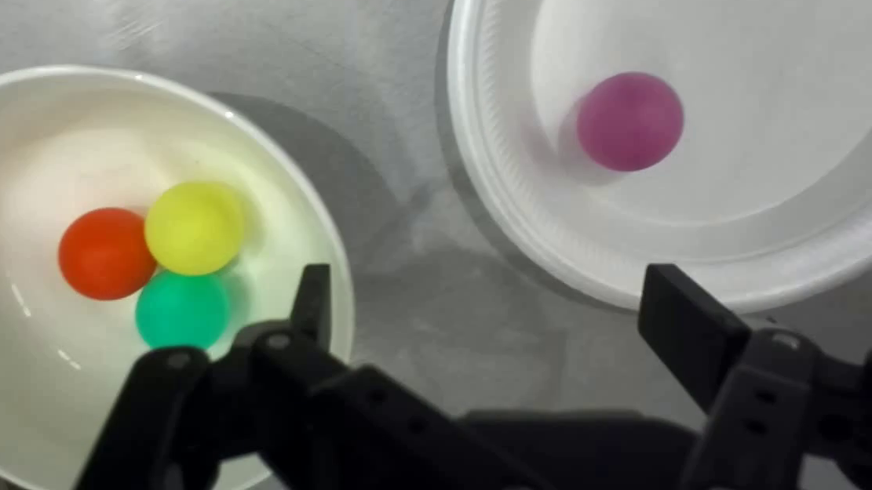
**In a top-bottom mirrored copy of this photo, which side shows the yellow ball at (196, 229), right or left?**
left

**If I push the green ball at (183, 310) from its left side, will it move toward the centre or away from the centre of the photo?**
toward the centre

**If the purple ball at (631, 122) should be pushed toward the orange ball at (108, 254), do the fingers go on its right or left side in the camera image?**
right

**Swinging the camera left or right would put the green ball at (183, 310) closer to the centre of view. Which is it?**
left

**Using the usual image convention with the origin at the top-left corner, which has a greater row index: the purple ball at (631, 122) or the orange ball at (108, 254)?**
the orange ball

